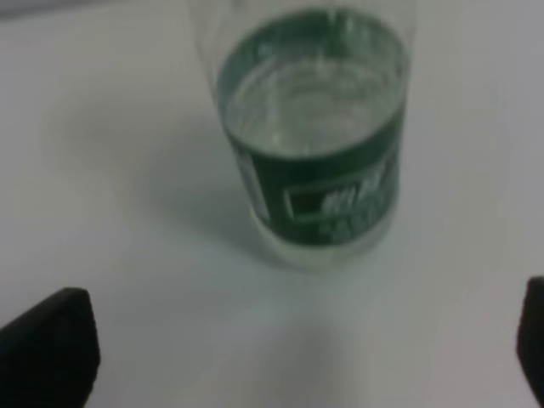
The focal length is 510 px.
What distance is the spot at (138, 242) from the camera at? 20.0 cm
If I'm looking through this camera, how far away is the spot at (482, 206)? 19.7 cm
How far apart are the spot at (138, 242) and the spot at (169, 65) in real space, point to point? 11.3 cm
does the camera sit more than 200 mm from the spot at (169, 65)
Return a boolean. true
